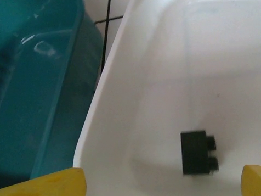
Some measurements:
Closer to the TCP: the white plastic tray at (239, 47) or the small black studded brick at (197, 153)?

the small black studded brick

